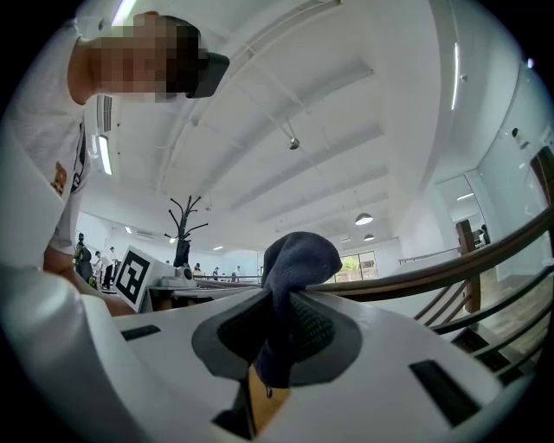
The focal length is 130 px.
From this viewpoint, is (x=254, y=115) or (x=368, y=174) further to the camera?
(x=368, y=174)

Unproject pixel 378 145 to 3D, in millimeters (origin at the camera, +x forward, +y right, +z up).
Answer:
(3092, 3064, 2455)

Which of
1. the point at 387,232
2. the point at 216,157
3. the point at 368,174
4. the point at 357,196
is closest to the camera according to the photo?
the point at 216,157

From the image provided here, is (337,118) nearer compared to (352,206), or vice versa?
(337,118)

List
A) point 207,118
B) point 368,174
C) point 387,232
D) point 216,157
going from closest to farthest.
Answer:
point 207,118 → point 216,157 → point 368,174 → point 387,232

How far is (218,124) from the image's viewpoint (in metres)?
2.564

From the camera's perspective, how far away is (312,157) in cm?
381.8

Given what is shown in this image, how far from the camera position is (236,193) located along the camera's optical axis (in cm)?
524.6

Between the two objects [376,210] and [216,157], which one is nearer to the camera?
[216,157]

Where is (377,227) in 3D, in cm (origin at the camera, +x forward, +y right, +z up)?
(661.6, 576.8, -15.4)

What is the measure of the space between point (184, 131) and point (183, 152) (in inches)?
30.71

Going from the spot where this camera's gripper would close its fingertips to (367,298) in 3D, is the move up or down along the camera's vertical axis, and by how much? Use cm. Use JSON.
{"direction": "down", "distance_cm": 21.7}

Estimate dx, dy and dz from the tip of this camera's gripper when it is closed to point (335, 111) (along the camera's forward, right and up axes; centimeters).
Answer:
(228.1, 134.3, 277.1)

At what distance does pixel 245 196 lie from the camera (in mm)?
5511

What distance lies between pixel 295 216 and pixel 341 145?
4.090m

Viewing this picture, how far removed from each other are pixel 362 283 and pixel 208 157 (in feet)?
14.735

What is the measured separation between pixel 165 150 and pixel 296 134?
3611mm

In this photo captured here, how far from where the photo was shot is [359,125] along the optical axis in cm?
267.3

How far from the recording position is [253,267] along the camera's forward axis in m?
7.524

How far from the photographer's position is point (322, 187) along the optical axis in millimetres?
4976

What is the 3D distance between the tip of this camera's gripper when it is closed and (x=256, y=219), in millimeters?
7220

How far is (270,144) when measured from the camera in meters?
3.349

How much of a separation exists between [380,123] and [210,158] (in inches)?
196.30

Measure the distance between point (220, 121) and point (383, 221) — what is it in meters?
8.613

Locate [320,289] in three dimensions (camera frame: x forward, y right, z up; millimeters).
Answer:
(501, 173, -267)

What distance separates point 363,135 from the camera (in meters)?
2.917

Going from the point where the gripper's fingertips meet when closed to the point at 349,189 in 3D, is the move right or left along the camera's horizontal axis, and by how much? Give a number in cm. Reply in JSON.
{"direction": "right", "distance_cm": 290.4}
